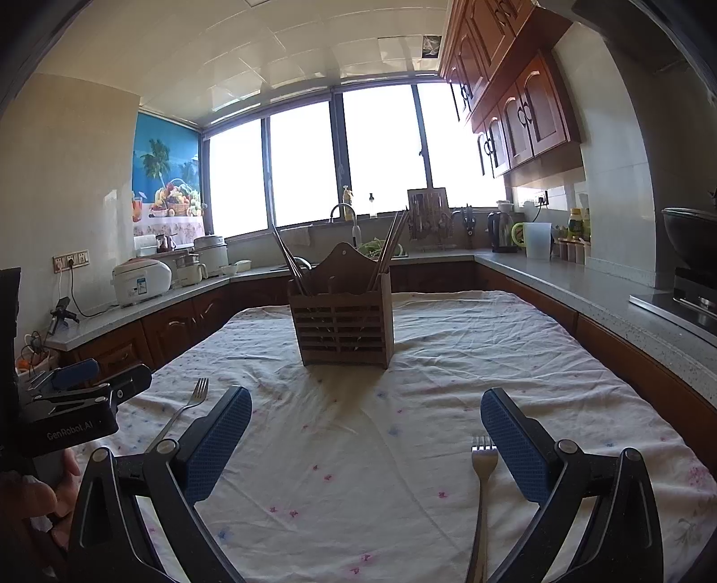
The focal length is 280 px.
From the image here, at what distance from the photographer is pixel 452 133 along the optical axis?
1.81 meters

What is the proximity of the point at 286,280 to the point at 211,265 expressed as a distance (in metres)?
0.68

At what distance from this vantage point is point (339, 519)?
0.530 feet

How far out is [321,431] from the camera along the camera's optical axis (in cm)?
27.1

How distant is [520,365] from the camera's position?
34.1cm

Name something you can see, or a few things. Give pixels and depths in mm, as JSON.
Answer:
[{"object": "wooden slatted holder", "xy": [343, 323], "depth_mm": 400}]

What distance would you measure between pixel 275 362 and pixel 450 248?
1.48 m

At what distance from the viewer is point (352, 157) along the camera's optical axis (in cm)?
197.2

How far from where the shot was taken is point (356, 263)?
436 millimetres

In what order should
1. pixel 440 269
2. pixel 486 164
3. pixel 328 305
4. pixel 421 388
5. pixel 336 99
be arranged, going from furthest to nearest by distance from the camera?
pixel 336 99 > pixel 486 164 > pixel 440 269 > pixel 328 305 > pixel 421 388

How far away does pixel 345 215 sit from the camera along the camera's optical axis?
1897 millimetres

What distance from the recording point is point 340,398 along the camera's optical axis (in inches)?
13.09

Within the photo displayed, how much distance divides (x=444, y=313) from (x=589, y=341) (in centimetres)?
33.5

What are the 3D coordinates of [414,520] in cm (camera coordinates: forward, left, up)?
(15.4, -3.7, -15.4)

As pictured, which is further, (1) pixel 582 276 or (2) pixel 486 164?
(2) pixel 486 164

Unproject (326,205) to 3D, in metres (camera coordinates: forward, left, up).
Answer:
(2.102, 0.300, 0.825)

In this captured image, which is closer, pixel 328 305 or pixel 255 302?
pixel 328 305

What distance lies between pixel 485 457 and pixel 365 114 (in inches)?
94.13
